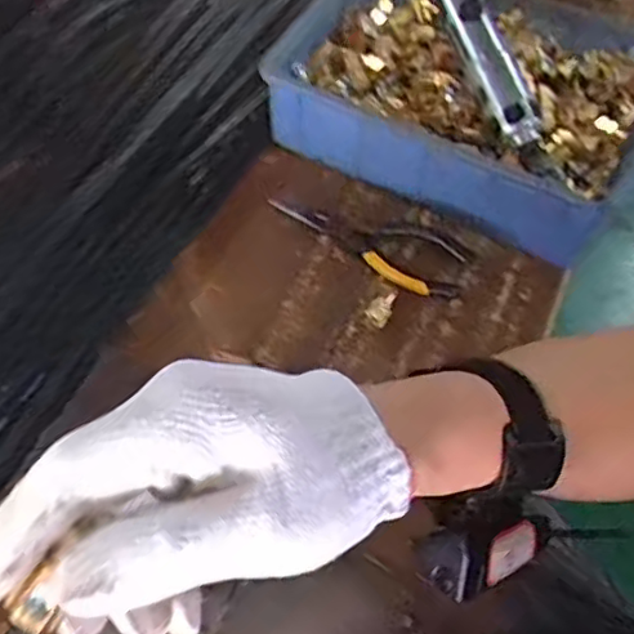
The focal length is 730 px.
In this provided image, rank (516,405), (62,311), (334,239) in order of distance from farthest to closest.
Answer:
(334,239)
(62,311)
(516,405)

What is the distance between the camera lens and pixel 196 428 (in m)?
0.24

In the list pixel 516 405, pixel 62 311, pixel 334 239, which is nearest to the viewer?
pixel 516 405

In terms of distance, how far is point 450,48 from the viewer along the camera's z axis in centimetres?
58.7

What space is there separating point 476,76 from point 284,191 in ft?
0.58

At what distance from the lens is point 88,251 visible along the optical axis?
0.56m

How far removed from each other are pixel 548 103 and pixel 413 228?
0.515ft

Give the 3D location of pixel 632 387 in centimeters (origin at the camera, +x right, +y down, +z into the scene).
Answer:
(17.1, 3.8, 39.7)

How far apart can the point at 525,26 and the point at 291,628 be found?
508 millimetres

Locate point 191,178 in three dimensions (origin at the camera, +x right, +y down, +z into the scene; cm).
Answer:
(-10.3, -11.4, 59.8)

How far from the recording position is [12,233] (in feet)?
1.87

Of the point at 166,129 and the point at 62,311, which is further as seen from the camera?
the point at 166,129

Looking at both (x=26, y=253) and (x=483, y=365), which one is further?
(x=26, y=253)

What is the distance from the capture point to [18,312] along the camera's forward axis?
0.52 metres

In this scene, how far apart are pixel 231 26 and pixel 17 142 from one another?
0.712ft

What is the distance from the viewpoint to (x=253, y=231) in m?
0.59

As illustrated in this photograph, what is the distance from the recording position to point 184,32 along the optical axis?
0.66 meters

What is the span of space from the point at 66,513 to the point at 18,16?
0.62 meters

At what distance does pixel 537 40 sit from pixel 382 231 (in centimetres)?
20.9

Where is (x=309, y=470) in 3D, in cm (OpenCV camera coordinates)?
(-0.2, 5.1, 24.3)

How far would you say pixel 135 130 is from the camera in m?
0.61

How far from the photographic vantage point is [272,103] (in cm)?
58.5

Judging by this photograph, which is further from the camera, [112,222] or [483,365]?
[112,222]
